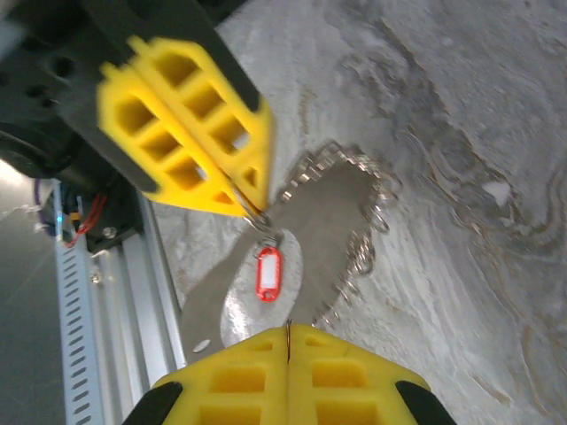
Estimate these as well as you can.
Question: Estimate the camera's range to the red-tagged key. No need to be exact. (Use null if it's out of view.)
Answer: Relative to the camera, the red-tagged key sits at a depth of 31 cm.

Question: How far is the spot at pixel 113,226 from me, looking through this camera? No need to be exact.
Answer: Along the camera's viewing axis, the spot at pixel 113,226 is 39 cm out.

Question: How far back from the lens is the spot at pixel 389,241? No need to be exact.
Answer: The spot at pixel 389,241 appears at a camera distance of 29 cm.

